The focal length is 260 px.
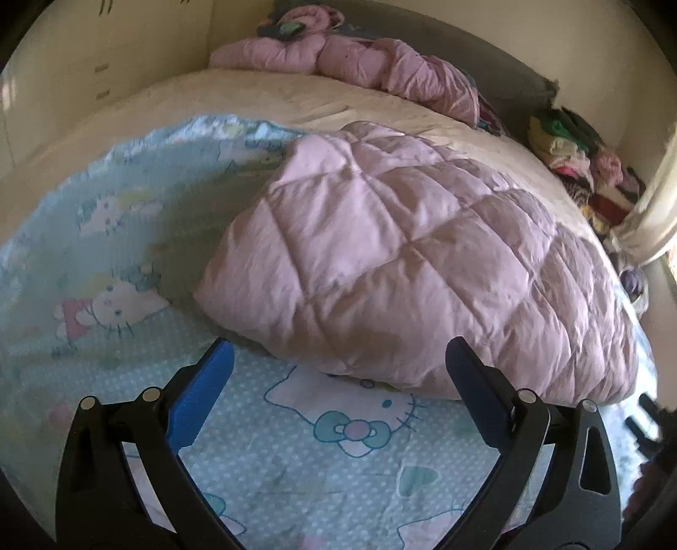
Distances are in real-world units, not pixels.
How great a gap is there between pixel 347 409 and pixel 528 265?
16.9 cm

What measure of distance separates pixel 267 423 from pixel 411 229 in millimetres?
155

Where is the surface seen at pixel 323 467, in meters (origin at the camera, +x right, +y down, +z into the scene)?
(-0.009, 0.122, 0.127)

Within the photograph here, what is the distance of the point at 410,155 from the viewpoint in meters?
0.233

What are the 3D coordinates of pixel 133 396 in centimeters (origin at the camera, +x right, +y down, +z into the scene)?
(-13.1, 8.1, 11.4)

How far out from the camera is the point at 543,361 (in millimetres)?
123

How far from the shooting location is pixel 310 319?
140 mm

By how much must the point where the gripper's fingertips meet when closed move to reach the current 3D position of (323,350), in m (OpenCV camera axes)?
(-0.008, 0.010, 0.011)

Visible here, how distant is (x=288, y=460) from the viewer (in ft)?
0.414

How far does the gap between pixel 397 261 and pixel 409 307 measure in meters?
0.030

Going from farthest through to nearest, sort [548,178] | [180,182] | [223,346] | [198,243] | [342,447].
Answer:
[548,178] > [180,182] > [198,243] > [342,447] > [223,346]

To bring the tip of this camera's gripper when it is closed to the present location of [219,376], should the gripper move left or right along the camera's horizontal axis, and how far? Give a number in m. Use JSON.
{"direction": "left", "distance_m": 0.047}

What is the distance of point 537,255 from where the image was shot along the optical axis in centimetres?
16.9

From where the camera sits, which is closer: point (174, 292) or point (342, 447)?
point (342, 447)

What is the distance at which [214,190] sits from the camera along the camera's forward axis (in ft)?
0.872

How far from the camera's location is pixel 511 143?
112.0 cm

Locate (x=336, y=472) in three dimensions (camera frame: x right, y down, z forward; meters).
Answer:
(-0.001, 0.126, 0.126)

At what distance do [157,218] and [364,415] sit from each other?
0.266 metres

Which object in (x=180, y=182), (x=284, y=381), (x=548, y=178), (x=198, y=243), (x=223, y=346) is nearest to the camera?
(x=223, y=346)

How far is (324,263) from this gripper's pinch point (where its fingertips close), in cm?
4.0

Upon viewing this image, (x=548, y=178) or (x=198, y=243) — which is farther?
(x=548, y=178)

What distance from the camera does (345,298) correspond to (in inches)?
5.44

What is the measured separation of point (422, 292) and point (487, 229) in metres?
0.083

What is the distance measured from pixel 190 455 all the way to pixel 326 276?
141 mm

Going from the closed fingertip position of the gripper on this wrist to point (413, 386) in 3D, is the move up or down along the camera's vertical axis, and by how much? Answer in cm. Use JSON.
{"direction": "down", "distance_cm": 3.6}

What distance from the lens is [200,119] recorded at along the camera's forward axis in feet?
1.230

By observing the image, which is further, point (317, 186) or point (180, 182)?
point (180, 182)
